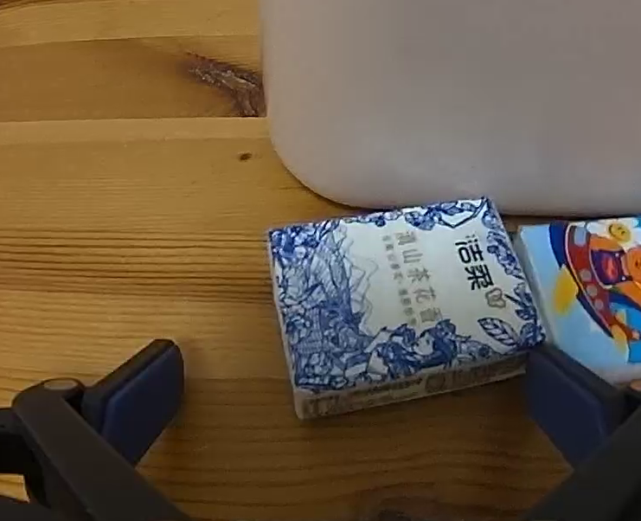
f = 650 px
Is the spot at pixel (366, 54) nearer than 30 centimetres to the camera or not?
yes
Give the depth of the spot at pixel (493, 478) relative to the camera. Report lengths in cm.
roughly 15.2 centimetres
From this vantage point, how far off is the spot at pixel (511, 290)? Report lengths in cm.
roughly 15.7 centimetres
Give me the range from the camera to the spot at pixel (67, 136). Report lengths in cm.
roughly 21.4 centimetres
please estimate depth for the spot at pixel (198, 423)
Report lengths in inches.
roughly 6.3 inches
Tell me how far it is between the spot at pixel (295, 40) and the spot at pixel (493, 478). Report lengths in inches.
roughly 4.6 inches
